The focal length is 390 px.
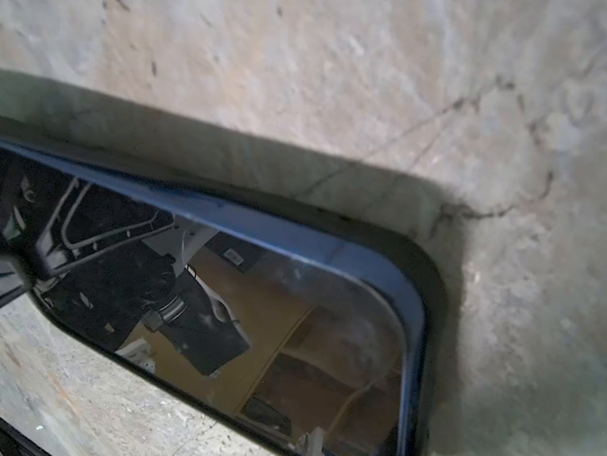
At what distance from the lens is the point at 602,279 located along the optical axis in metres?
0.053

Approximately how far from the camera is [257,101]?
0.083 meters

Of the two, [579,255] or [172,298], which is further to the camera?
[172,298]

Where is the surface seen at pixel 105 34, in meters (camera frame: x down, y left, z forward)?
(-0.039, 0.042, 0.103)

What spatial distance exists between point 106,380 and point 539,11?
204 mm

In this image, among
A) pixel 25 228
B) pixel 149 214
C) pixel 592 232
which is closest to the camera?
pixel 592 232

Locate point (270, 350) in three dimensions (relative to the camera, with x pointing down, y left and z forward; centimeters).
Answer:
(2.8, 0.7, 9.7)

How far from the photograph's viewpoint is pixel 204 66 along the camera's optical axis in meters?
0.088

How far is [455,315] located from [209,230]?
5.6 cm

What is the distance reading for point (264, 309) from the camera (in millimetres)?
92

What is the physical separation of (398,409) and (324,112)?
0.057 meters

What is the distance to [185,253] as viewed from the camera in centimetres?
10.1

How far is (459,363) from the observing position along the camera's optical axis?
0.075 metres

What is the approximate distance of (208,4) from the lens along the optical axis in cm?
8.2

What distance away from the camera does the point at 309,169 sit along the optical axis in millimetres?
81

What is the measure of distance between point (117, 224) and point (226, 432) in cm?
8.1

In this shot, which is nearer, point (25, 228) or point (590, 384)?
point (590, 384)
